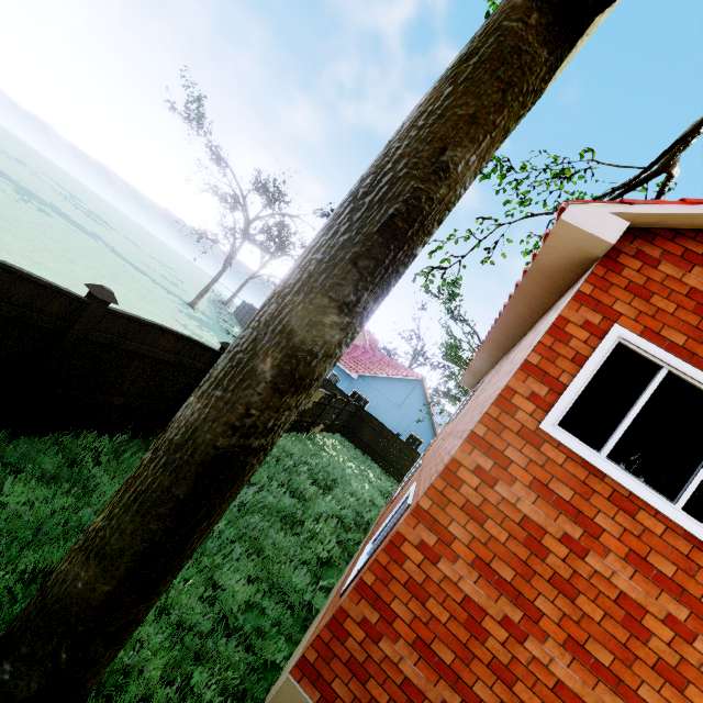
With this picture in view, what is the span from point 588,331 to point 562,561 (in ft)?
7.82

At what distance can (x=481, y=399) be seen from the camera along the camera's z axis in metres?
5.79

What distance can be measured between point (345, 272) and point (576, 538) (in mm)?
3565

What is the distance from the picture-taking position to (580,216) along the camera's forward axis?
3.86m

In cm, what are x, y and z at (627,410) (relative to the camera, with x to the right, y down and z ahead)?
(294, 63, 375)

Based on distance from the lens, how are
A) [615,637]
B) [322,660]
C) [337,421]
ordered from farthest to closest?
[337,421], [322,660], [615,637]

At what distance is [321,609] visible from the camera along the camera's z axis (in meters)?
6.21

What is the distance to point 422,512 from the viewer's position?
150 inches

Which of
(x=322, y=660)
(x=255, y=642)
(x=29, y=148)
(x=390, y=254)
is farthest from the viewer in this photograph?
(x=29, y=148)

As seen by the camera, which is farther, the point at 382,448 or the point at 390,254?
the point at 382,448

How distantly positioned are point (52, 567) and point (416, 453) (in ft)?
63.6

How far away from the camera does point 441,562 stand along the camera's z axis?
367cm

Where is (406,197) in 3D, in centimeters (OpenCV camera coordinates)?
(30, -82, 188)

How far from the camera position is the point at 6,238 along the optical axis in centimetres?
1216

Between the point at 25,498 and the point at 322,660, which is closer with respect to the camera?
the point at 322,660

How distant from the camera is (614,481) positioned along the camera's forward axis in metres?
3.51

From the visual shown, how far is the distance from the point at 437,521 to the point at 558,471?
135 cm

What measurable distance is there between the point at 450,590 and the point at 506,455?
1.49 meters

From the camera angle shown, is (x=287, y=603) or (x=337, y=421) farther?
(x=337, y=421)

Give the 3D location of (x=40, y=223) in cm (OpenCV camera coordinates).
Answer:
(-1552, -638, 1752)

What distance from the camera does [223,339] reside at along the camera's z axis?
2475cm

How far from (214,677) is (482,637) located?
288cm

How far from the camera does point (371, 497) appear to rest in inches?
571
